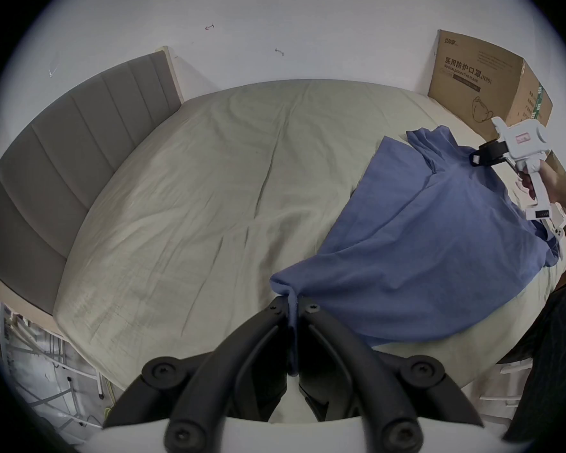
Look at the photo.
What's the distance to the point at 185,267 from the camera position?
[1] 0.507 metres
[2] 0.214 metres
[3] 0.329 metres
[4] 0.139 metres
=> [2] 0.214 metres
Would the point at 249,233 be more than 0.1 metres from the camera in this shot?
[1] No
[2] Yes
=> [2] Yes
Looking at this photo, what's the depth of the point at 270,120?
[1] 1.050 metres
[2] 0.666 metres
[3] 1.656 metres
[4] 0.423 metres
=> [4] 0.423 metres
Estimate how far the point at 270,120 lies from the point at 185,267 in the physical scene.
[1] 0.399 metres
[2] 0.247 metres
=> [1] 0.399 metres
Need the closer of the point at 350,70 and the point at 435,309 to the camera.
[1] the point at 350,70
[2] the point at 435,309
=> [2] the point at 435,309
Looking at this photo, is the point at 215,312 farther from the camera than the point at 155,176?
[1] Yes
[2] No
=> [2] No
